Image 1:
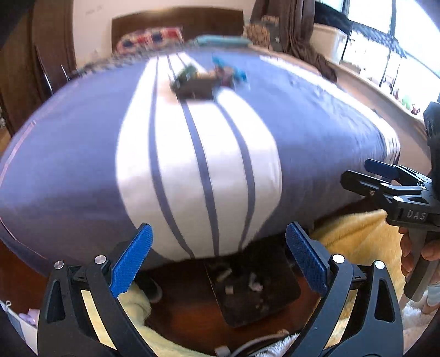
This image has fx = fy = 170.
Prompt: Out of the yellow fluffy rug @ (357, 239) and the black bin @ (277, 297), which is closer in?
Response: yellow fluffy rug

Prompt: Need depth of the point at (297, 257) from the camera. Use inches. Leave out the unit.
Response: 3.4

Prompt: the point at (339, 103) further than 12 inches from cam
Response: Yes.

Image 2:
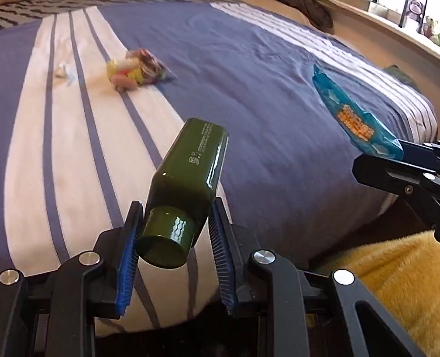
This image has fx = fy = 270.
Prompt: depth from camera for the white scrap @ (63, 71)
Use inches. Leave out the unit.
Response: 14.1

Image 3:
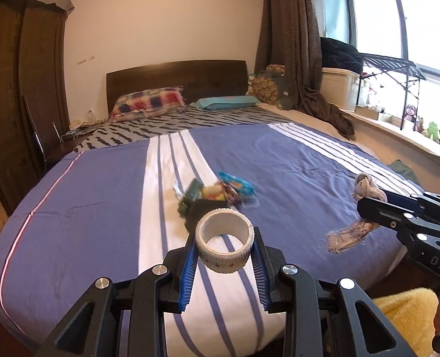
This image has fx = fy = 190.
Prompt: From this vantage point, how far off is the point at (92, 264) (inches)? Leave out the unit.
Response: 10.4

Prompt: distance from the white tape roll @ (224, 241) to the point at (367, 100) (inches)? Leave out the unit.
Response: 67.6

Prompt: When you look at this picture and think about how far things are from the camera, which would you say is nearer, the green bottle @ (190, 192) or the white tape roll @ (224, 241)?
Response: white tape roll

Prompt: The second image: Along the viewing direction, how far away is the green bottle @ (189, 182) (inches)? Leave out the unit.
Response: 4.1

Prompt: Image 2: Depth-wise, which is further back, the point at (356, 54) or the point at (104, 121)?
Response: point at (356, 54)

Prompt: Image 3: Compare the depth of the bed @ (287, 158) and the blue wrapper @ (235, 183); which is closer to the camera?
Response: blue wrapper

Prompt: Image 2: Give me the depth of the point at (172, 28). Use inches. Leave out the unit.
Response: 22.5

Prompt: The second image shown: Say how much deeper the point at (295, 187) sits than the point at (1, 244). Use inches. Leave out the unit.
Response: 4.8

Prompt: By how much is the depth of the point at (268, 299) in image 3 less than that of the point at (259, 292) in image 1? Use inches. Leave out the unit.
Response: 15.8

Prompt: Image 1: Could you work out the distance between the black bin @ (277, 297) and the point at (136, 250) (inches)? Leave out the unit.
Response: 22.6

